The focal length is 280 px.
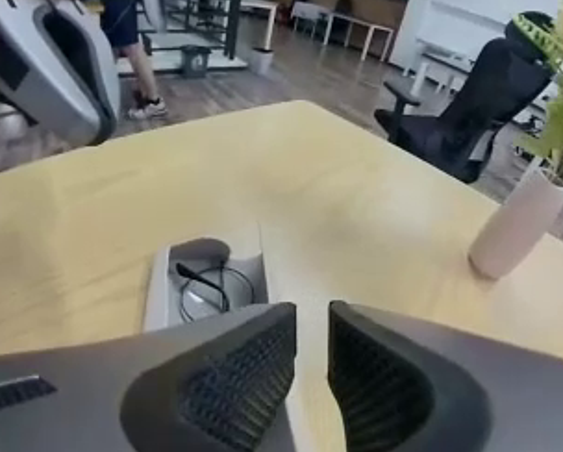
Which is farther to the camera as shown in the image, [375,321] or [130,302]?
[130,302]

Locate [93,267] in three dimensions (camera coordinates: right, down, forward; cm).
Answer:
(-15.7, 4.0, 22.2)

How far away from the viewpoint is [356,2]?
4.276 meters

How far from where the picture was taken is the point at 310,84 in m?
2.894

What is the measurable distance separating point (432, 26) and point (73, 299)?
5.731 metres

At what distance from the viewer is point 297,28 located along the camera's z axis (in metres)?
5.081

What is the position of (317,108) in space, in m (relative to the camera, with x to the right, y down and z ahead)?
(0.074, -0.244, 0.548)

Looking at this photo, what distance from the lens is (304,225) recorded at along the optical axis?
0.299 m

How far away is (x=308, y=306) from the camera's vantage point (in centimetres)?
23.2

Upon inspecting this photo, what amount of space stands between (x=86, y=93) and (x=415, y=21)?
5741 mm

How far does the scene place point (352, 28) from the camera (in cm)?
461.4

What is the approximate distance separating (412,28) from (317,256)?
5.644 meters

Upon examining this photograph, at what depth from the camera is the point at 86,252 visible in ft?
0.754

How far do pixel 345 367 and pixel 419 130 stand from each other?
1.378m

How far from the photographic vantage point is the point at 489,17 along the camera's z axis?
119.41 inches

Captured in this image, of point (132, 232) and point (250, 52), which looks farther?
point (250, 52)

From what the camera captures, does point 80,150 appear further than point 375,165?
No

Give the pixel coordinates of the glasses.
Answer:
(206, 286)
